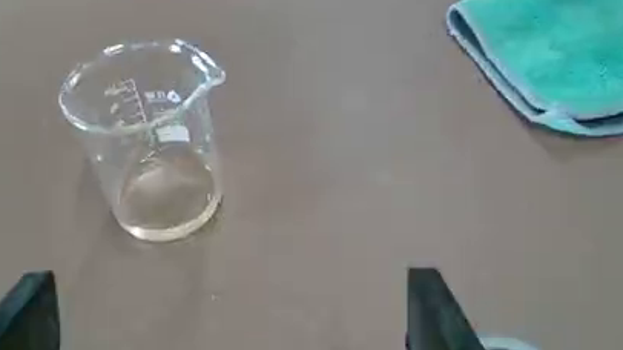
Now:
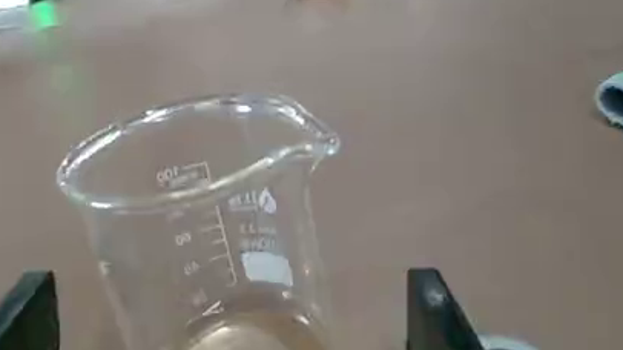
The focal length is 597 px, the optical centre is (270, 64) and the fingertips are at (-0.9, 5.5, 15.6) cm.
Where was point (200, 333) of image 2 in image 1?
[142, 170]
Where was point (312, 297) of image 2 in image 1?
[215, 150]
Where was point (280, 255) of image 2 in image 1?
[184, 126]
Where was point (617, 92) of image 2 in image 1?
[458, 15]
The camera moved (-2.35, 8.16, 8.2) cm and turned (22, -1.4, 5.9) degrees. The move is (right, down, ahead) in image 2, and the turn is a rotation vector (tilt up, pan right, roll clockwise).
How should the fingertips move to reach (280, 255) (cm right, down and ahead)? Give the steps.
Match in image 1: (184, 126)
Lens distortion: small
Without the rotation = (184, 126) rotated by (-22, 1.4, -5.9) degrees = (210, 389)
Parallax in y = 389 - 255 = 134 px
Pixels from centre = 389 - 64 = 325 px
Depth = (focal length * move down - pixels from centre * move ahead) / parallax = (597 * 8.16 - 325 * 8.2) / 134 = (4871.52 - 2665) / 134 = 2206.52 / 134 = 16.5 cm
Right of the camera = (x - centre x) * depth / focal length = (280 - 270) * 16.5 / 597 = 0.3 cm
Down from the camera = (y - centre y) * depth / focal length = (255 - 64) * 16.5 / 597 = 5.3 cm
From the fingertips = (right, down, depth) - fingertips = (0.3, 5.3, 16.5) - (-0.9, 5.5, 15.6) = (1.2, -0.2, 0.9) cm
If I closed now, would that point be between the fingertips? maybe
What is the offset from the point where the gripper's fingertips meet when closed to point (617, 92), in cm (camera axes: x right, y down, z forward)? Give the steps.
Match in image 1: (458, 15)
Lens distortion: small
Without the rotation = (458, 15) rotated by (-22, 1.4, -5.9) degrees = (488, 229)
Parallax in y = 229 - 92 = 137 px
Pixels from centre = 229 - 64 = 165 px
Depth = (focal length * move down - pixels from centre * move ahead) / parallax = (597 * 8.16 - 165 * 8.2) / 137 = (4871.52 - 1353) / 137 = 3518.52 / 137 = 25.7 cm
Right of the camera: about 15.1 cm
Down from the camera: about 1.3 cm
From the fingertips = (right, down, depth) - fingertips = (15.1, 1.3, 25.7) - (-0.9, 5.5, 15.6) = (16.0, -4.2, 10.1) cm
If I closed now, would that point be between the fingertips? no
